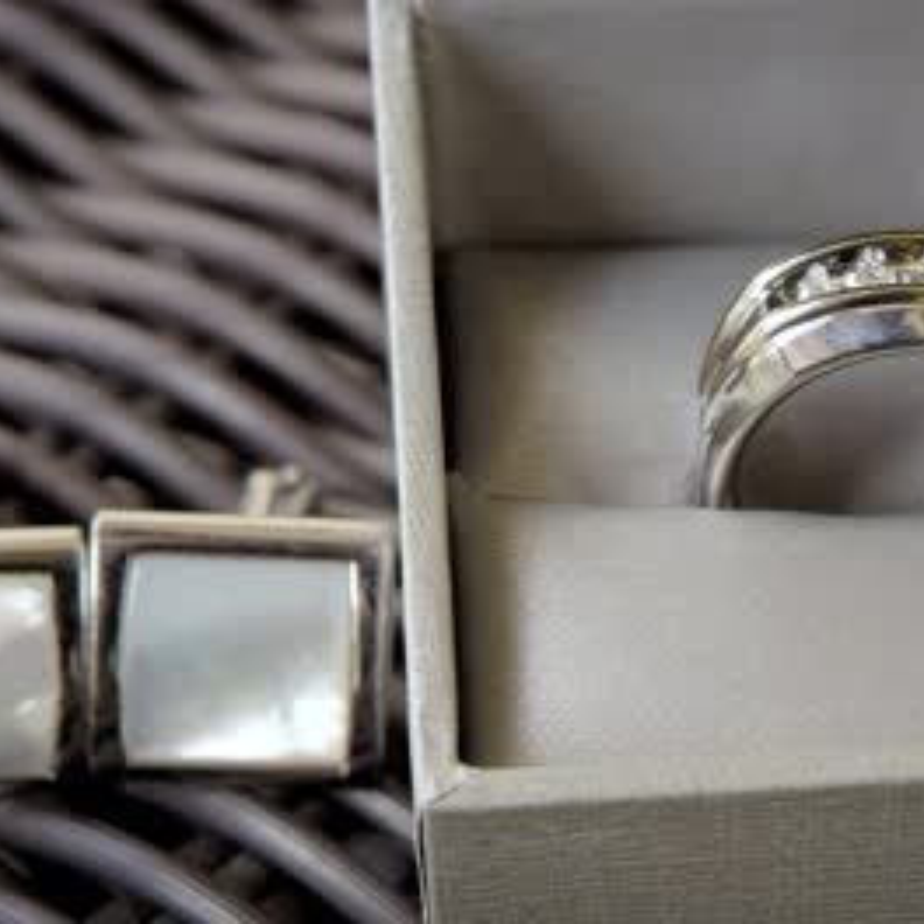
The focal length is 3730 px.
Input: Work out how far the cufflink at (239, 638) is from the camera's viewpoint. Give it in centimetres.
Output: Approx. 19.9 centimetres
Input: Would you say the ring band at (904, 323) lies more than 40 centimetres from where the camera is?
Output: No
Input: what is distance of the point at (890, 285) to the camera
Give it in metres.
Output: Approx. 0.197 metres
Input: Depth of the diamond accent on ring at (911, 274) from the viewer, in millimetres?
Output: Approx. 197 millimetres
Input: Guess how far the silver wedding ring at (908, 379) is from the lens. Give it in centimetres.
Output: Approx. 21.1 centimetres
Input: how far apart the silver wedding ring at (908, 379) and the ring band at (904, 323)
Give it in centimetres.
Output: Approx. 1.5 centimetres
